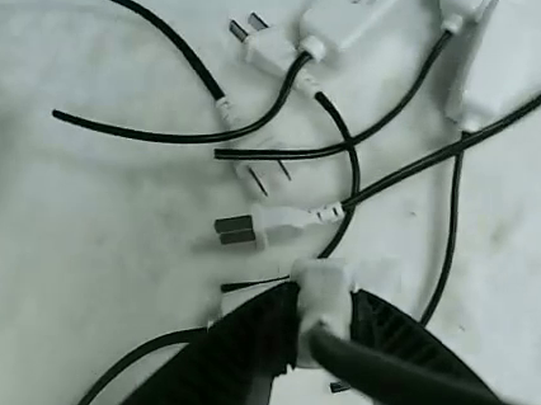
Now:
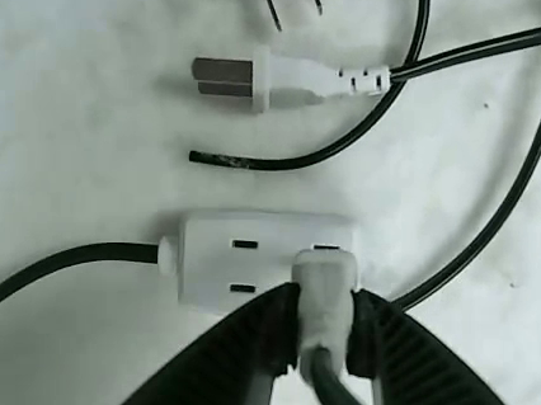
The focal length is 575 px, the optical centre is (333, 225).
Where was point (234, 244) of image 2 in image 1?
hidden
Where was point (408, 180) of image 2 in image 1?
[373, 273]
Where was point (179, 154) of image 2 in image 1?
[214, 288]
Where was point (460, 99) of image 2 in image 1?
[395, 212]
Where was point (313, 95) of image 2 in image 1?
[294, 229]
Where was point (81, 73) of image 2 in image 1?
[143, 251]
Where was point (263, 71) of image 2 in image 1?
[259, 218]
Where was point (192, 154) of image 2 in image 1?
[223, 286]
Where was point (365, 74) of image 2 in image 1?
[325, 208]
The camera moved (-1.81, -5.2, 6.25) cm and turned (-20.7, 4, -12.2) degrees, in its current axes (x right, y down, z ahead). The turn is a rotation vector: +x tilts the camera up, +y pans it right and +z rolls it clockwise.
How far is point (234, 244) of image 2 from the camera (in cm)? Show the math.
Same point in image 1: hidden, so can't triangulate
Depth ≈ 16.3 cm
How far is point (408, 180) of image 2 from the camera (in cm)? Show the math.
Same point in image 1: (373, 273)
Lens distortion: small
With the camera's turn undone = (373, 273) rotated by (20.7, -4, 12.2) degrees = (345, 66)
Disparity in y = 66 - 180 = -114 px
Pixels from centre = 66 - 225 = -159 px
Depth = (focal length × move down - pixels from centre × move ahead) / disparity = (575 × (-5.2) - (-159) × 6.25) / (-114) = (-2990 - (-993.75)) / (-114) = -1996.25 / (-114) = 17.5 cm
